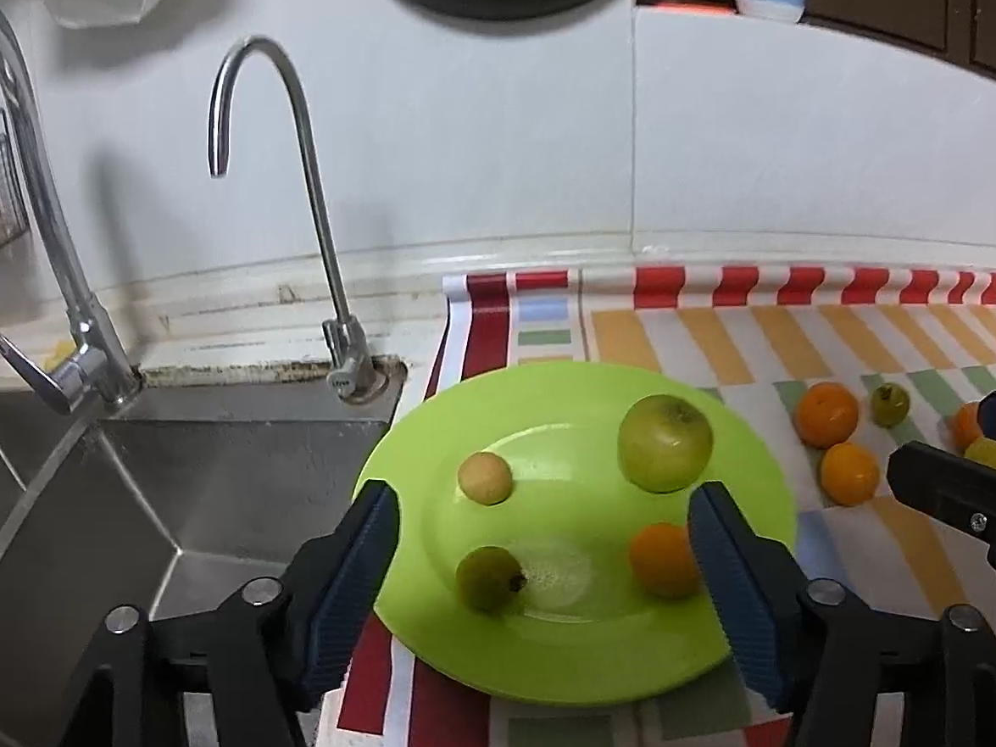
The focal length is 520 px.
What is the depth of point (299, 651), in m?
0.063
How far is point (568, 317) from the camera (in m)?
0.427
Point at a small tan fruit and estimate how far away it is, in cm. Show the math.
Position in the image: (486, 476)
Edges: (473, 454), (498, 504)
Size in pixels = sqrt((498 - 473)**2 + (504 - 454)**2) = 56 px
Actual size ~ 2.8 cm
Distance = focal length * actual size / size in pixels = 520 * 2.8 / 56 = 26.0 cm
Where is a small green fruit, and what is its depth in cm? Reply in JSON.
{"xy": [491, 577], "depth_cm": 19.9}
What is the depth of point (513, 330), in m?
0.418
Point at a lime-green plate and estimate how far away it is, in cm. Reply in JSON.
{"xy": [753, 492], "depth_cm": 24.5}
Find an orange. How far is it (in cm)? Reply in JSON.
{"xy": [662, 560], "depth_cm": 19.2}
